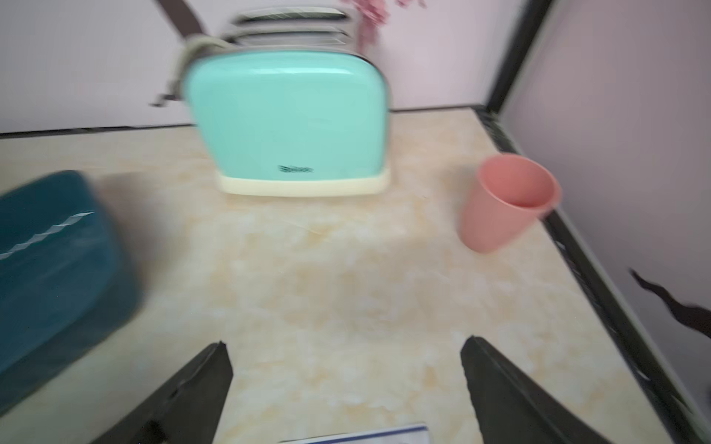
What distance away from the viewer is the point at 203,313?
0.309m

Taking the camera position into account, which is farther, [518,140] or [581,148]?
[518,140]

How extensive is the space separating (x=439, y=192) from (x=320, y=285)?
23.8 centimetres

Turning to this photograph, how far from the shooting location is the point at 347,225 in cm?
37.7

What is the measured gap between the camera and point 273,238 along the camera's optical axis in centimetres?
36.8

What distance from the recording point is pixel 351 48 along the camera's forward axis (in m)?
0.280

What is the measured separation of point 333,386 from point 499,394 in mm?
228

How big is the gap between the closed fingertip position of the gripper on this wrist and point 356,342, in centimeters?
20.8

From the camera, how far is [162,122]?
56.6 centimetres

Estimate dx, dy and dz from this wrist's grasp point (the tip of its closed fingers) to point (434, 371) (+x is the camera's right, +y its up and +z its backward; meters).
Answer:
(0.093, -0.107, -0.170)

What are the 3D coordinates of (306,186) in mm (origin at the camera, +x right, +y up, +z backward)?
(-61, 39, -382)

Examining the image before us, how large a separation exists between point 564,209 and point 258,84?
0.511 m

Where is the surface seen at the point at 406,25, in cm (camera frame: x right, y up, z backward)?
(11.3, 32.7, -46.3)

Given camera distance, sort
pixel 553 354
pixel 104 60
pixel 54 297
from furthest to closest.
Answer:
pixel 104 60
pixel 54 297
pixel 553 354

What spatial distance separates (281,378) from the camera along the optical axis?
26.6cm

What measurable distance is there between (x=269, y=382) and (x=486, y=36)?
0.639 m

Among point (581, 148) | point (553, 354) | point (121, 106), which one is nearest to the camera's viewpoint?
point (553, 354)

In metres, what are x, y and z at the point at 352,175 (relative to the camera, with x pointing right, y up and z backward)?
(0.009, 0.052, -0.365)

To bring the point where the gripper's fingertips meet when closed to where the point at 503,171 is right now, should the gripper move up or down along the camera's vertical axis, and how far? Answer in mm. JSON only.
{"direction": "up", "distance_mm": 97}

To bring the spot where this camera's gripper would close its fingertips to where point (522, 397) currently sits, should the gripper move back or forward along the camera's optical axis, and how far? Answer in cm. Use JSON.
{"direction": "back", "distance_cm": 3.1}

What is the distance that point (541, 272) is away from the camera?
0.324m

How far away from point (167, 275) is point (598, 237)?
62.6 centimetres

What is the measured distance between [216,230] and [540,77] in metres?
0.627

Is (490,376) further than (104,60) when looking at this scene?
No

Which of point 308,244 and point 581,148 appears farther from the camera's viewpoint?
point 581,148

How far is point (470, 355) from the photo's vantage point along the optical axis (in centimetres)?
9.2

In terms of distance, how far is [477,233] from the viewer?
32.2 cm
